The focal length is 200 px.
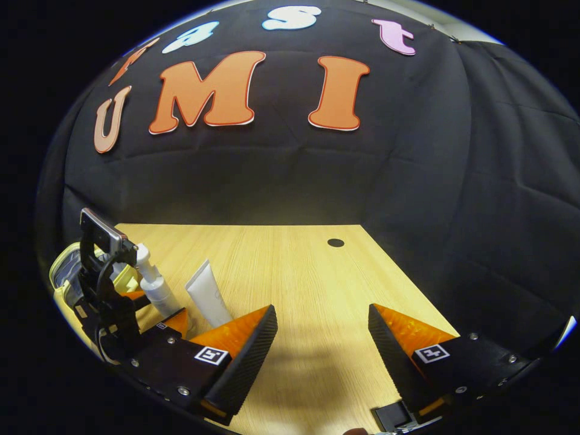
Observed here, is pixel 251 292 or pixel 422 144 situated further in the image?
pixel 422 144

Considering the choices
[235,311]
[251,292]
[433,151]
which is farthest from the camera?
[433,151]

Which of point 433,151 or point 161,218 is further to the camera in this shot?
point 161,218

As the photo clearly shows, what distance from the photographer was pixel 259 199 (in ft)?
2.070

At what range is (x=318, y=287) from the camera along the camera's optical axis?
15.22 inches

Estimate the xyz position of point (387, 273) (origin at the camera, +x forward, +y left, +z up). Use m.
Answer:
(0.416, -0.237, -0.159)

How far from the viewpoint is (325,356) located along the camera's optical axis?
0.224 metres

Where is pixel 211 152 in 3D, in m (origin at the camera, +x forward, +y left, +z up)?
(0.533, 0.246, 0.224)

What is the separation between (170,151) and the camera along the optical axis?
51.1 cm

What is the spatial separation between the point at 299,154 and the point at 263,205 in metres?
0.223

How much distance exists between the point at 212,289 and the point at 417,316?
0.368 metres

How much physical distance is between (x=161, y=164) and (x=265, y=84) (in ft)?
1.414

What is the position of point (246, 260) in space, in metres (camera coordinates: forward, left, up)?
(0.487, 0.117, -0.126)

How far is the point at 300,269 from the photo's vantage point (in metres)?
0.451

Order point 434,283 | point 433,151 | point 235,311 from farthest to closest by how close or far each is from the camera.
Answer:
point 434,283, point 433,151, point 235,311

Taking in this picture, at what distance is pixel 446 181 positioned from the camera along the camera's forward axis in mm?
478

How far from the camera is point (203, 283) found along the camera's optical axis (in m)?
0.208

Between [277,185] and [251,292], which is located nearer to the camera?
[251,292]

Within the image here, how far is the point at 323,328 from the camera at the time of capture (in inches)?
11.00

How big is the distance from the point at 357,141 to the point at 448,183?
344 mm

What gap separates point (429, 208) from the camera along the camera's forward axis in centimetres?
54.8

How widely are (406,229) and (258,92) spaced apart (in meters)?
0.737
